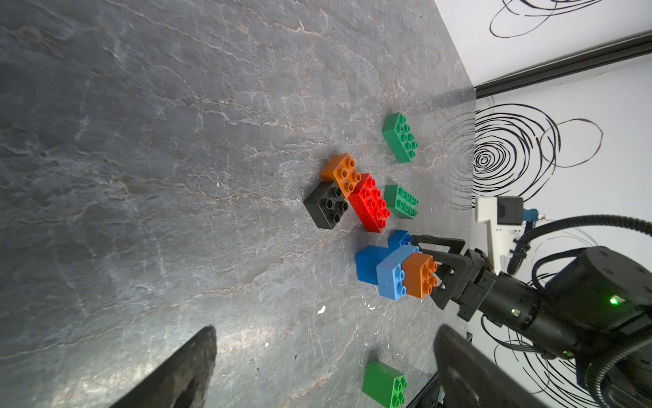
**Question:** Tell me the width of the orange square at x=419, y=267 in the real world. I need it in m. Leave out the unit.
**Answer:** 0.027

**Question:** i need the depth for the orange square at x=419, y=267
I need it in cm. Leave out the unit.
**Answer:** 22.1

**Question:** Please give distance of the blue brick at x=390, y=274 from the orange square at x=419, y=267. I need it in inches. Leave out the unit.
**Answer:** 1.1

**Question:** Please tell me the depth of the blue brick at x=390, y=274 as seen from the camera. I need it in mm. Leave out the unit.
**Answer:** 224

